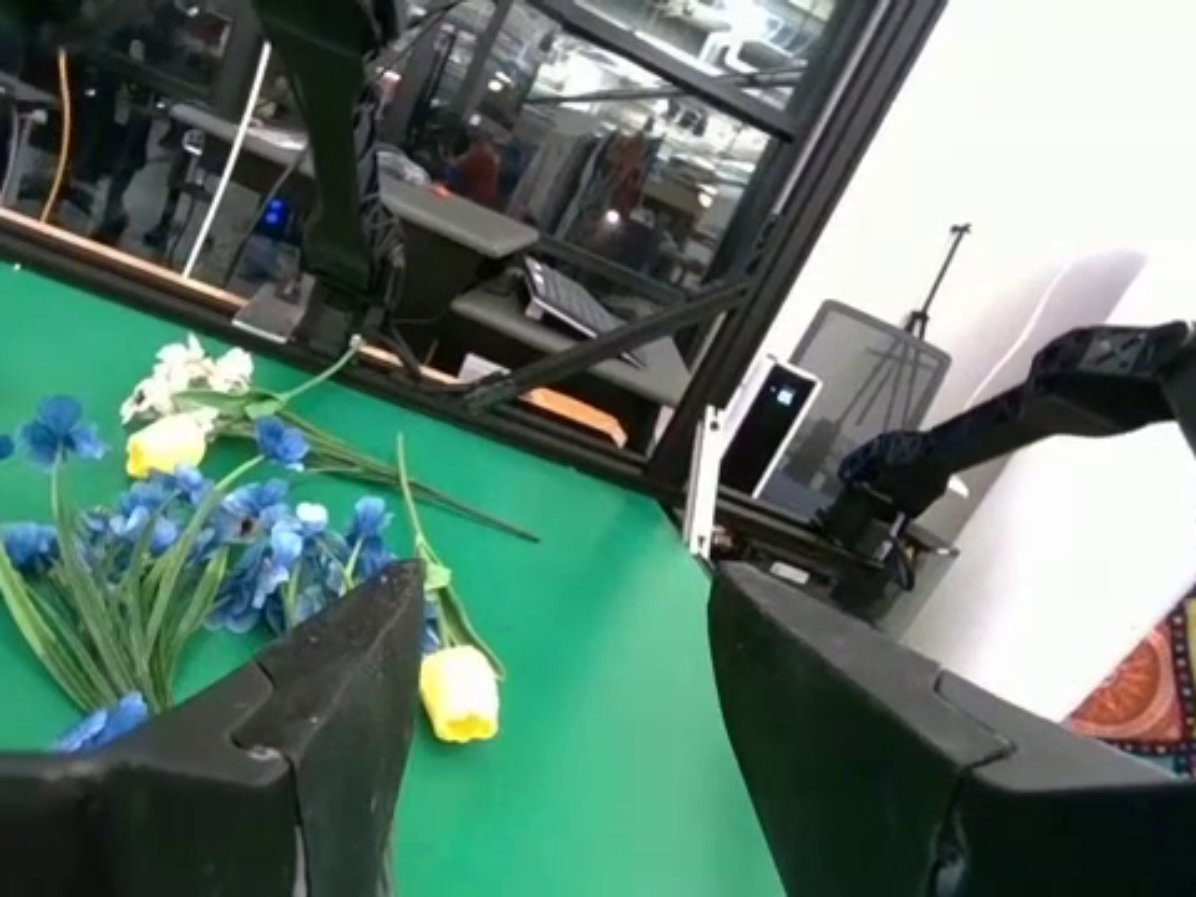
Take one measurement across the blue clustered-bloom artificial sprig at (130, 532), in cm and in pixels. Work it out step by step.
Real size ~ 16.3 cm
Edges: (6, 600), (304, 439)
Size in the image = sqrt((304 - 6)**2 + (600 - 439)**2) = 339 px
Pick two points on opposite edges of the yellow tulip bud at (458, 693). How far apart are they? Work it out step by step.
Real size ~ 4.2 cm
Edges: (458, 646), (458, 741)
Size in the image = 741 - 646 = 95 px
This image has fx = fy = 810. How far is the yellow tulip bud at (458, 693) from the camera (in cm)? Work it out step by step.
Distance from the camera = focal length * real size / size in the image = 810 * 4.2 / 95 = 35.8 cm
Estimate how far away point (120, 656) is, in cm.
30.9
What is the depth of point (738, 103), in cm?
341.4
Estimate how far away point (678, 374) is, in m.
1.122
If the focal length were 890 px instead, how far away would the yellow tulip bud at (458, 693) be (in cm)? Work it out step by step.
Distance from the camera = focal length * real size / size in the image = 890 * 4.2 / 95 = 39.3 cm
